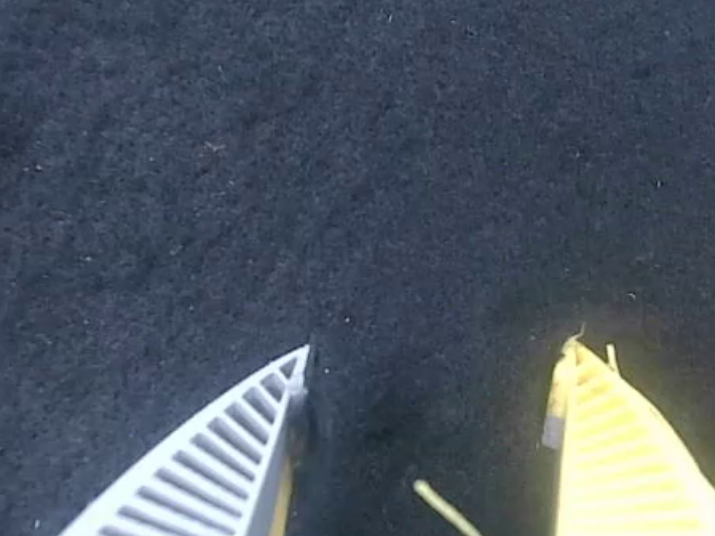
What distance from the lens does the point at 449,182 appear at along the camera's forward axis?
0.613 ft

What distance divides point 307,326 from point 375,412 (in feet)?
0.082

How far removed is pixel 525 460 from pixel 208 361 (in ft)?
0.245

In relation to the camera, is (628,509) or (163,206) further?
(163,206)

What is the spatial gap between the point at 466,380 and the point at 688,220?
79mm

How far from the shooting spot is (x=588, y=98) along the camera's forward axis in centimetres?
20.3

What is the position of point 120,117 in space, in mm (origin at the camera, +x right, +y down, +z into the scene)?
(-57, -37, 181)

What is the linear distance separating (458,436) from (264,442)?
67 millimetres

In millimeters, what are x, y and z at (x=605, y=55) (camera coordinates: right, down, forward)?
(73, -62, 209)

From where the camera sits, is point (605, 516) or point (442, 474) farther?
point (442, 474)

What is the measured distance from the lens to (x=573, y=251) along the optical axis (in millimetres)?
184

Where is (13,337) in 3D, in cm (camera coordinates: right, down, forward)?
(-7.3, 1.5, 15.9)

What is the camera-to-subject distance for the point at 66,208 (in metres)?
0.171

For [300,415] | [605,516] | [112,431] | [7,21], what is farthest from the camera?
[7,21]

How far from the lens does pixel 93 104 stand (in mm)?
181

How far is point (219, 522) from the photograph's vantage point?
0.303 feet

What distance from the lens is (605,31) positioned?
213 millimetres

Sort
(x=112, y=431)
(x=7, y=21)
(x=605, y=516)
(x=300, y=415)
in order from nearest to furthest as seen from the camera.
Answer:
(x=605, y=516) < (x=300, y=415) < (x=112, y=431) < (x=7, y=21)

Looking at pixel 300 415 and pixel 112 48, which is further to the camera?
pixel 112 48

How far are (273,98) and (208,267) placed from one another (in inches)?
1.93

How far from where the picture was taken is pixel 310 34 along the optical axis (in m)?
0.197

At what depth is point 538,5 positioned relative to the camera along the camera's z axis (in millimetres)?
213

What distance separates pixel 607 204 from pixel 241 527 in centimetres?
13.7
